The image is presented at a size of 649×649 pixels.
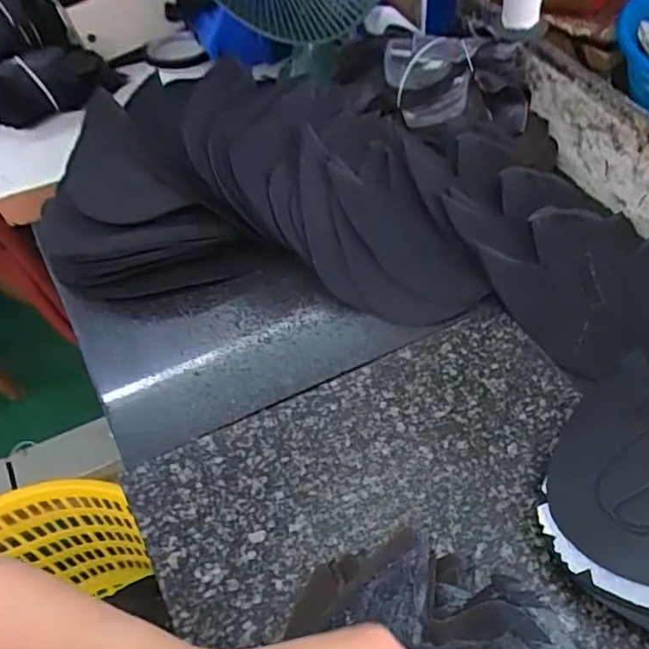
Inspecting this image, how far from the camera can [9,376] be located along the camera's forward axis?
56.18 inches

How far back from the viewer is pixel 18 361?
4.654 ft

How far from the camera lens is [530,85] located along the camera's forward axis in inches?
24.44

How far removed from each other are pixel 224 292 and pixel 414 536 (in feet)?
1.00

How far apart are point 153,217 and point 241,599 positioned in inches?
13.77

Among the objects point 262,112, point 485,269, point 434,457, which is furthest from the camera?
point 262,112

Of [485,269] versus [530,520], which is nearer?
[530,520]

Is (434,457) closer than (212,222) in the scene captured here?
Yes

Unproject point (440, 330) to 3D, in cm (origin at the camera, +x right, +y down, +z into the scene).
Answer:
(10.5, 0.9, 49.2)

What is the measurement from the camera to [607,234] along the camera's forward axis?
53.6 centimetres

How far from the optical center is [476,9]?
667 mm

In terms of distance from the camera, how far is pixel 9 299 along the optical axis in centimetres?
151.4

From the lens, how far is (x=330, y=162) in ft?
1.84

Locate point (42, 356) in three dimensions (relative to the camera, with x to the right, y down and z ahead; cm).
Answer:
(-64.1, 9.4, 140.2)

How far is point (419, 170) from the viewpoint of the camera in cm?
55.6

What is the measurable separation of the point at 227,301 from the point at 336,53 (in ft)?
1.05

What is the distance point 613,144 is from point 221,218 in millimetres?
381

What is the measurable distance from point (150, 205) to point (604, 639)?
19.70 inches

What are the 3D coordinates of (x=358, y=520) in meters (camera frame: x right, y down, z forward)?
(0.025, 0.141, 0.382)

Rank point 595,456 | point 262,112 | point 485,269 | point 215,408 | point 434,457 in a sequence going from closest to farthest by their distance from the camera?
point 595,456 → point 434,457 → point 215,408 → point 485,269 → point 262,112

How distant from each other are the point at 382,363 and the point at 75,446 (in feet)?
2.69

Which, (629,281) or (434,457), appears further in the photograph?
(629,281)

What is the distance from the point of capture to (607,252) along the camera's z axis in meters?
0.52
